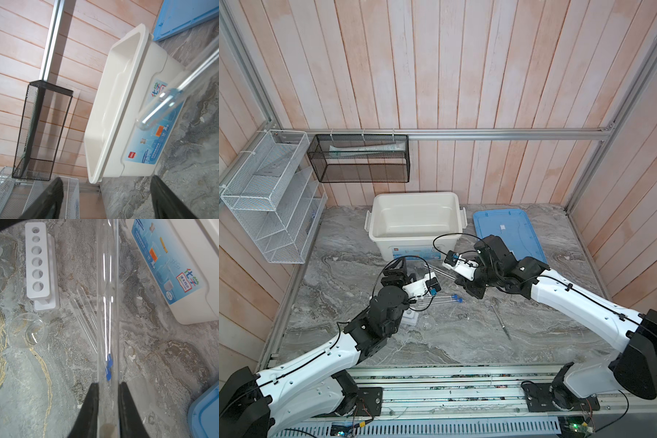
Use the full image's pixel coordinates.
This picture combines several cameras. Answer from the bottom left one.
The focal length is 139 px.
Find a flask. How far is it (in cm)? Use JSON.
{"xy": [28, 330], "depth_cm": 26.0}
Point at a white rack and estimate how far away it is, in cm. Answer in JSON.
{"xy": [36, 259], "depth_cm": 24.8}
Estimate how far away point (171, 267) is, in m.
0.240
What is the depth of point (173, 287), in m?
0.257
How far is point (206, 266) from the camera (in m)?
0.180
